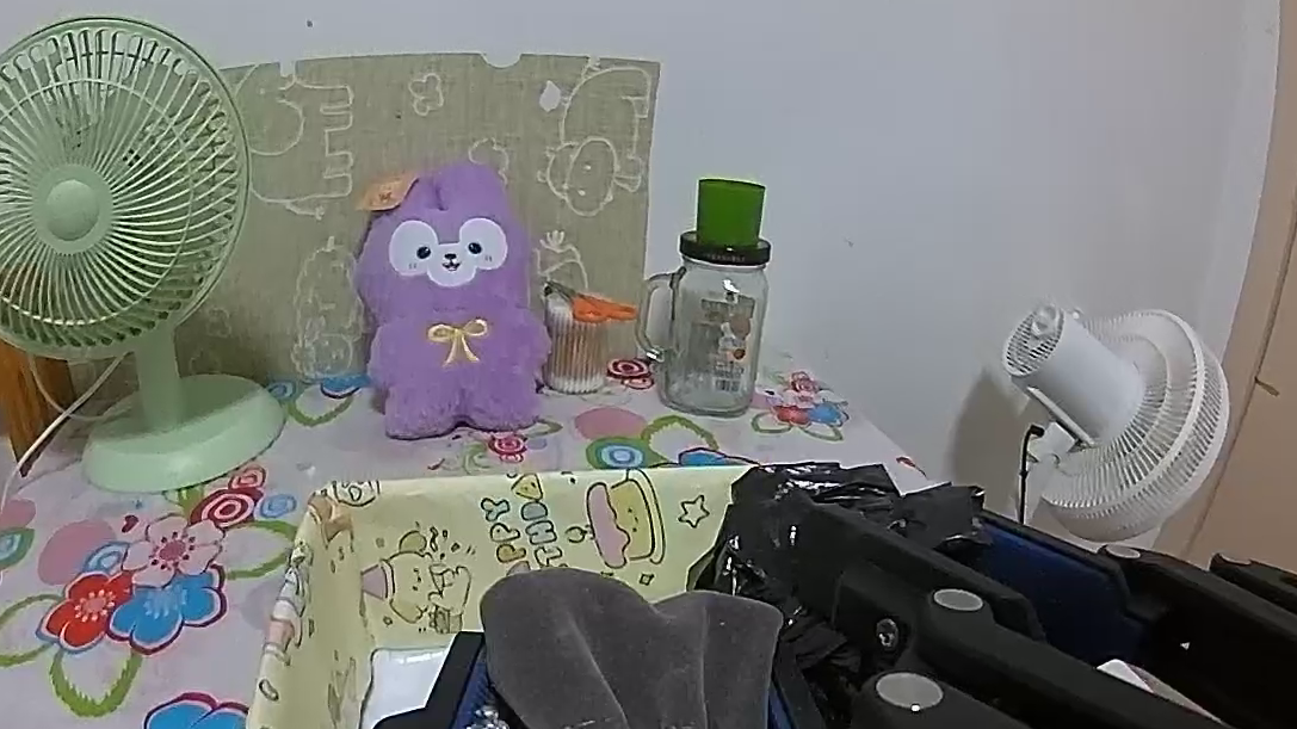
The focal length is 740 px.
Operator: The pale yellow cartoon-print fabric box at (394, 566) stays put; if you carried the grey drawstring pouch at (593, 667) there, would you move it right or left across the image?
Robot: left
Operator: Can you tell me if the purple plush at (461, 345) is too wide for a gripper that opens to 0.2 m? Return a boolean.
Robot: False
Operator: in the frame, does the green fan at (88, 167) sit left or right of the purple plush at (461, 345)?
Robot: left
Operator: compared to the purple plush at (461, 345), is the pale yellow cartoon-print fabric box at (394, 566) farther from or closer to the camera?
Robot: closer
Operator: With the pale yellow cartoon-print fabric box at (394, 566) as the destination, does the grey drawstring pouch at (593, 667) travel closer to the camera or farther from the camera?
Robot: farther
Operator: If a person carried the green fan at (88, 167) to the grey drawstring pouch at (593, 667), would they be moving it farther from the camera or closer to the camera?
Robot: closer
